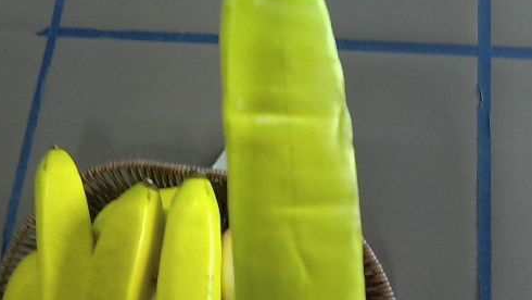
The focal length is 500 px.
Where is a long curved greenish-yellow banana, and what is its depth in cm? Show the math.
Position in the image: (189, 279)
Endpoints: (160, 264), (219, 265)
Size in the image = √((219 − 160)² + (265 − 264)²) = 59 px
True size ≈ 3.8 cm
Depth = focal length × true size ÷ size in the image = 500 × 3.8 ÷ 59 = 32.2 cm
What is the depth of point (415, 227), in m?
0.399
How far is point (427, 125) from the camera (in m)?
0.417
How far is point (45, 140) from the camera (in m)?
0.474
